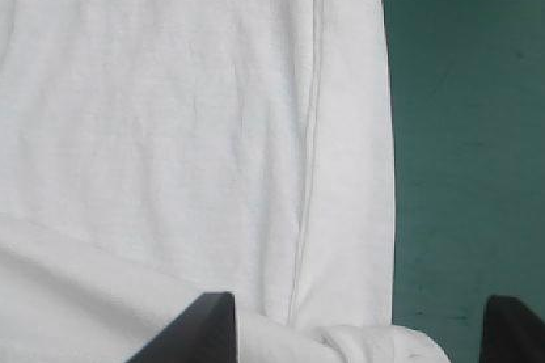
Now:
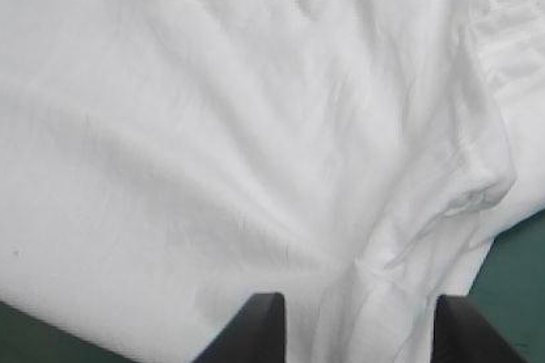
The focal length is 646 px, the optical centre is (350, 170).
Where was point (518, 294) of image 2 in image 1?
[456, 275]
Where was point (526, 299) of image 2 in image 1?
[463, 279]
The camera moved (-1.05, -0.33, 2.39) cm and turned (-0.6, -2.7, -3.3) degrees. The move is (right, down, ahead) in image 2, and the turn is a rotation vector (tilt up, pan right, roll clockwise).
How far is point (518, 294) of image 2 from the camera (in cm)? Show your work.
In image 1: (456, 275)
Lens distortion: small
Corrected for the turn = (456, 275) rotated by (0.6, 2.7, 3.3) degrees = (481, 276)
Disparity in x = 481 − 518 = -37 px
Pixels from centre = 481 − 350 = 131 px
Depth = (focal length × move right − pixels from centre × move ahead) ÷ disparity = (646 × (-1.05) − 131 × 2.39) ÷ (-37) = (-678.3 − 313.09) ÷ (-37) = -991.39 ÷ (-37) = 26.8 cm
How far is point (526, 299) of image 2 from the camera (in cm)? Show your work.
In image 1: (463, 279)
Lens distortion: small
Corrected for the turn = (463, 279) rotated by (0.6, 2.7, 3.3) degrees = (488, 280)
Disparity in x = 488 − 526 = -38 px
Pixels from centre = 488 − 350 = 138 px
Depth = (focal length × move right − pixels from centre × move ahead) ÷ disparity = (646 × (-1.05) − 138 × 2.39) ÷ (-38) = (-678.3 − 329.82) ÷ (-38) = -1008.12 ÷ (-38) = 26.5 cm
